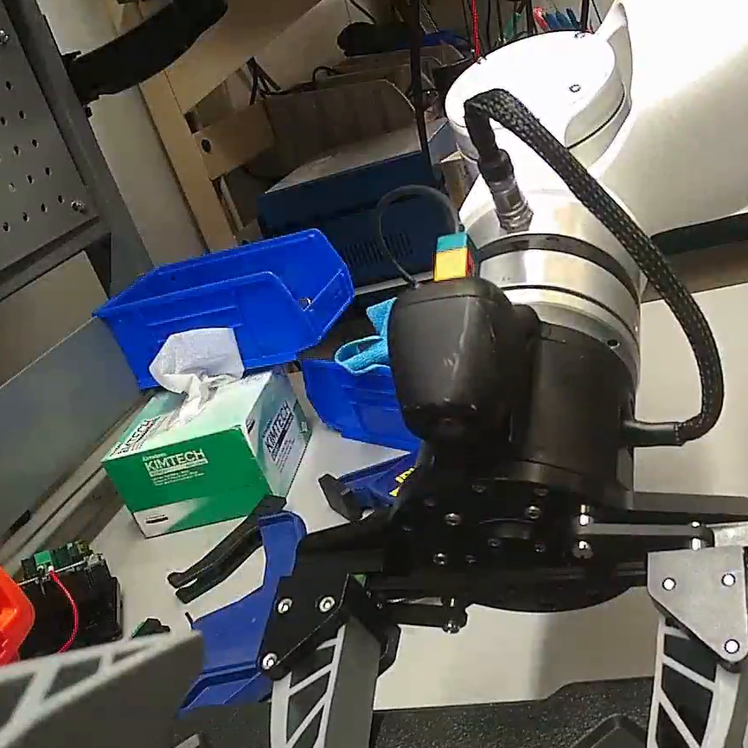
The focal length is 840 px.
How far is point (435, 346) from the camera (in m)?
0.216
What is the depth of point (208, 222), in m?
1.067
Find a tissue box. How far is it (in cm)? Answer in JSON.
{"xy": [182, 471], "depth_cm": 62.0}
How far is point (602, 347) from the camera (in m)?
0.273
